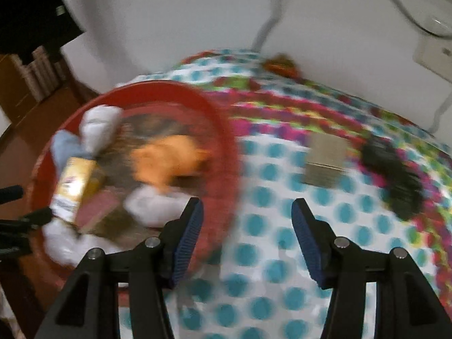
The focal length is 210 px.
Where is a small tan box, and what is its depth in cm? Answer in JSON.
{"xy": [326, 160], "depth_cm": 20.4}
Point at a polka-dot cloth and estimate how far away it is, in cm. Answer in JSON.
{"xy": [284, 301], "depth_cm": 15.3}
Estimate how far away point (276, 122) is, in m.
0.298
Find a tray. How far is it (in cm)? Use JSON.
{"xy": [223, 119], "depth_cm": 25.0}
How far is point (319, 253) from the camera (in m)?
0.070
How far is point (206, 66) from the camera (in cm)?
35.8
